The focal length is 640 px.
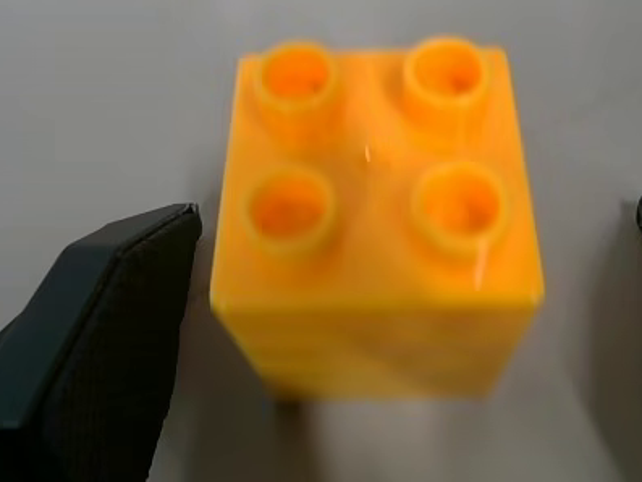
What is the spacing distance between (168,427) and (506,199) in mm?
58

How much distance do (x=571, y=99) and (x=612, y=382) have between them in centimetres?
5.0

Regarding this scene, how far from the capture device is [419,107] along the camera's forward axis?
7.0 cm

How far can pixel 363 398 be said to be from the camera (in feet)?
0.303

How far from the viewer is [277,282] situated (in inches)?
2.56

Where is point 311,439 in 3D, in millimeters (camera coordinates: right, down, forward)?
(-1, 27, 92)

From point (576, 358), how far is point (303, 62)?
58mm

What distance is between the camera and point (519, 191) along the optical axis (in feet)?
0.221

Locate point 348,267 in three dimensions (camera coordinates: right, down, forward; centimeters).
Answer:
(0.3, 0.3, 6.6)

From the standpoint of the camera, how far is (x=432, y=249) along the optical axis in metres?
0.064

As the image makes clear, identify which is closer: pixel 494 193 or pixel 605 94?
pixel 494 193

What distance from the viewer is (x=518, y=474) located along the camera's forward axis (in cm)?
8.6

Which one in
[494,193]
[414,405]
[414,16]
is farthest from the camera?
[414,16]

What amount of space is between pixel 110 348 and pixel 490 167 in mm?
45

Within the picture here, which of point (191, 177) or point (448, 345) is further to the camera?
point (191, 177)

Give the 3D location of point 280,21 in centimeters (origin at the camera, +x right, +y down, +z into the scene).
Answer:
(-0.8, -4.2, 12.0)

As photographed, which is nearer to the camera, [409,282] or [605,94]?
[409,282]

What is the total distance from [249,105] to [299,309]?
0.086ft

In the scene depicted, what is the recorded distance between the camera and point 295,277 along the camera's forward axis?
6.5 centimetres

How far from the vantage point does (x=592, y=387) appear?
0.091m

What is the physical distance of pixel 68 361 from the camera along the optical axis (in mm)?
64

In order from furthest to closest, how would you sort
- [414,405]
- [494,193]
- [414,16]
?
[414,16], [414,405], [494,193]

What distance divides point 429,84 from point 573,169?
0.045m
